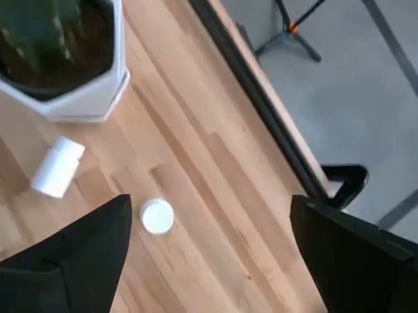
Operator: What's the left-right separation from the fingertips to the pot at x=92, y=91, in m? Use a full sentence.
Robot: Seen from the wrist camera, the pot at x=92, y=91 is offset from the fingertips by 0.102 meters left.
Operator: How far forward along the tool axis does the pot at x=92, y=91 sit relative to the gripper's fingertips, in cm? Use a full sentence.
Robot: Projected onto the approach axis, the distance from the fingertips to the pot at x=92, y=91 comes to 17.5 centimeters.
